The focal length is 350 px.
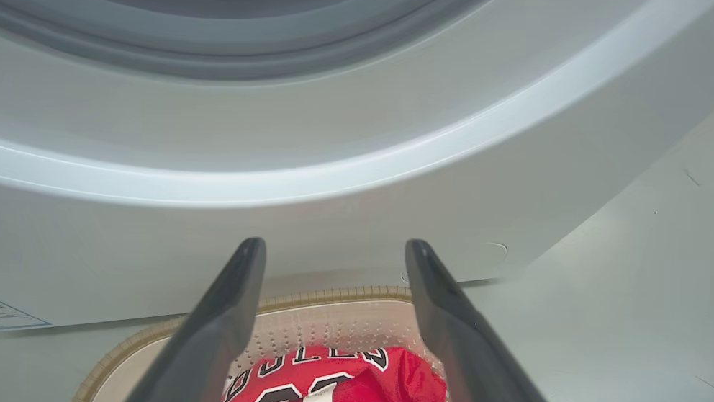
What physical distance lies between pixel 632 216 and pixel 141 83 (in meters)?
0.637

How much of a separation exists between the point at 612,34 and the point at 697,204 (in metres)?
0.593

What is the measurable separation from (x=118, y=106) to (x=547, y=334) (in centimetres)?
45.3

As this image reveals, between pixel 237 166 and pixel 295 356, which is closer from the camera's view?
pixel 237 166

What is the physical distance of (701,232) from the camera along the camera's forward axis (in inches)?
21.01

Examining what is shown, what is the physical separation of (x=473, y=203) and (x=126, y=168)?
0.223 m

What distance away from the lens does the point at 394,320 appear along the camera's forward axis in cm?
28.8

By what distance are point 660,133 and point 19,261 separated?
16.69 inches

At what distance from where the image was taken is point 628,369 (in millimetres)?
396

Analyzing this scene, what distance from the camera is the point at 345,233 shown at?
0.843 ft

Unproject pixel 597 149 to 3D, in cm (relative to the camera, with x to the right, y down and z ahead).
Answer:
(15.4, -3.3, 22.9)

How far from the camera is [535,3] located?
15.2 cm

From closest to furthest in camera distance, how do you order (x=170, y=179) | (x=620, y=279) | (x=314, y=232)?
(x=170, y=179) < (x=314, y=232) < (x=620, y=279)

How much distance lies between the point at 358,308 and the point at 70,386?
0.284 m

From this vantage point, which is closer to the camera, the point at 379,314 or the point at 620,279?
the point at 379,314

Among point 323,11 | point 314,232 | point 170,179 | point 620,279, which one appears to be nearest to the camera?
point 323,11

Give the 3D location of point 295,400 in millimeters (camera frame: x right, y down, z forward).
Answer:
(-46, 151, 265)

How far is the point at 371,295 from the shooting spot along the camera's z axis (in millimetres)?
266

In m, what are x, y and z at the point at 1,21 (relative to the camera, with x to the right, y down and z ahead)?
(-0.131, -0.066, 0.114)

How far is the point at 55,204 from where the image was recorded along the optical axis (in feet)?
0.576

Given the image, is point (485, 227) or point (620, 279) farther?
point (620, 279)

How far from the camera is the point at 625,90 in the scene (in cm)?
18.4

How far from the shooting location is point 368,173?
0.210m
